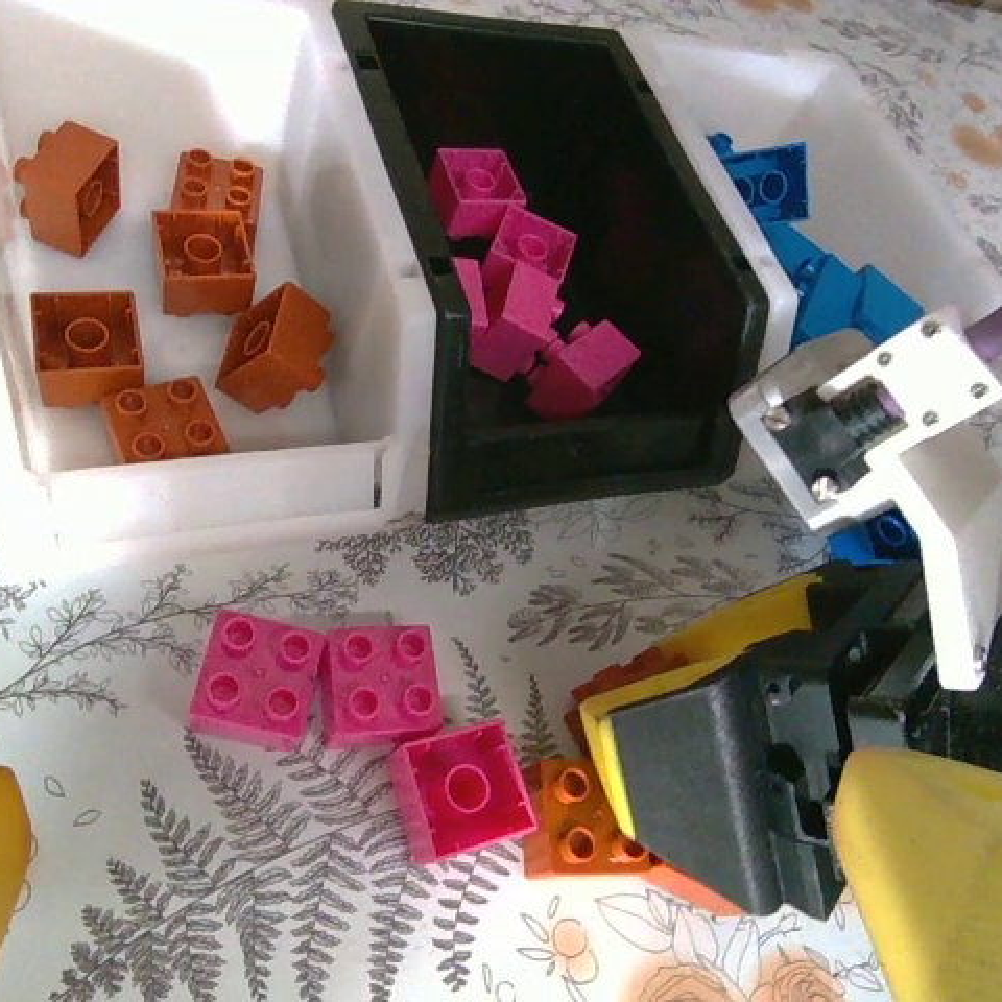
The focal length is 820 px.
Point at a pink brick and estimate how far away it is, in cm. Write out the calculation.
Location: (460, 792)
Opposite edges: (399, 807), (518, 774)
Apparent size = sqrt((518 - 399)^2 + (807 - 774)^2) = 123 px
Actual size ≈ 3.5 cm
Depth = focal length * actual size / apparent size = 820 * 3.5 / 123 = 23.3 cm
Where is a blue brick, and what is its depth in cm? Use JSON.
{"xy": [888, 307], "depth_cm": 32.0}
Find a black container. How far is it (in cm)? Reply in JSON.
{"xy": [554, 94], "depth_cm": 33.2}
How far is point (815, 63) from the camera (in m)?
0.357
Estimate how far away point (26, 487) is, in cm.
20.4
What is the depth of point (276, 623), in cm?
23.5
